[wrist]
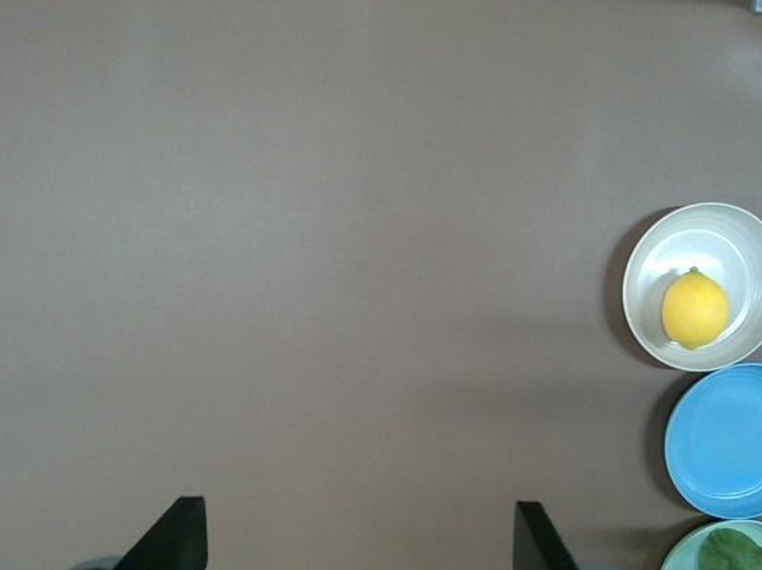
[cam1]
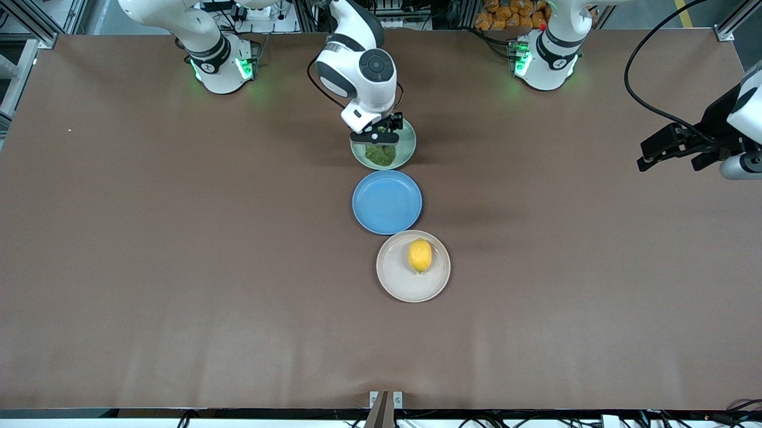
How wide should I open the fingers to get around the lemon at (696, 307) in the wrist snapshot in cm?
7.6 centimeters
